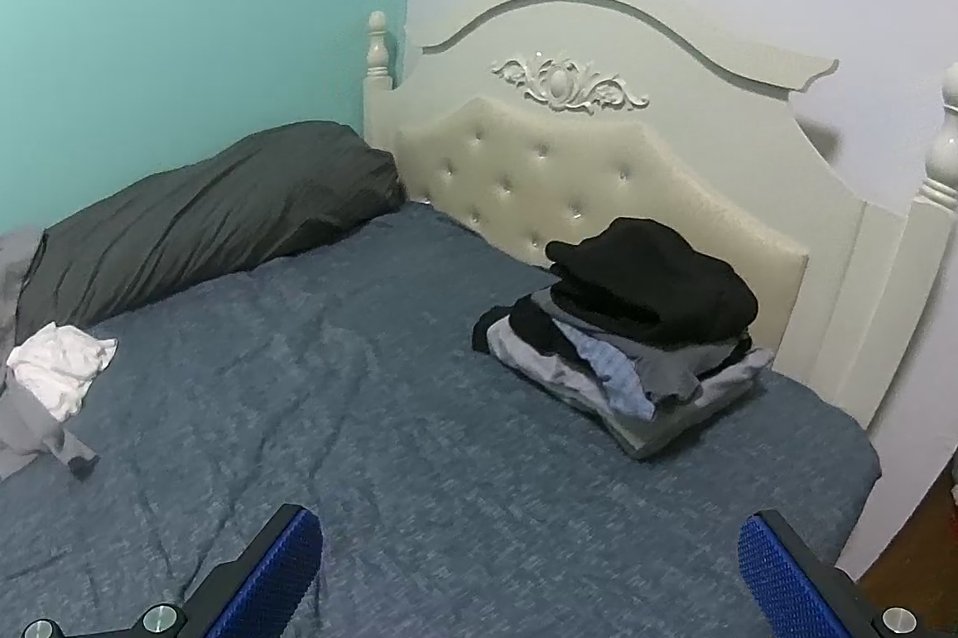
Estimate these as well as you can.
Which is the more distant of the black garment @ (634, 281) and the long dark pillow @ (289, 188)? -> The long dark pillow.
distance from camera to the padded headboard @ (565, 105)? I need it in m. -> 0.879 m.
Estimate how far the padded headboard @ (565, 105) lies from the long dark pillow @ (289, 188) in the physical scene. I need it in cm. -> 62.7 cm.
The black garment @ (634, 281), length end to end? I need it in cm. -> 28.7 cm.
